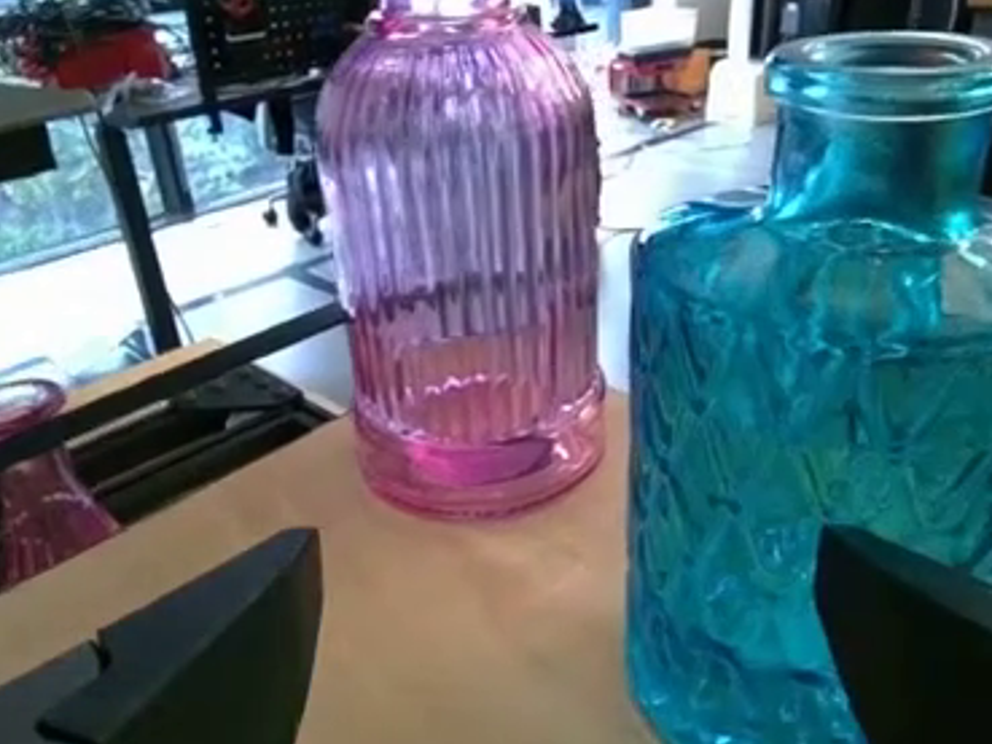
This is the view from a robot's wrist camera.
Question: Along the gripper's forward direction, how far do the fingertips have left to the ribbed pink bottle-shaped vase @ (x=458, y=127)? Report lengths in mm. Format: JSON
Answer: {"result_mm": 88}

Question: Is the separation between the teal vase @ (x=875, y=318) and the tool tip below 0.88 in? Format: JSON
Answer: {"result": false}

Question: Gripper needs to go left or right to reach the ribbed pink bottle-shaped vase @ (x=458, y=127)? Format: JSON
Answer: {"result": "left"}

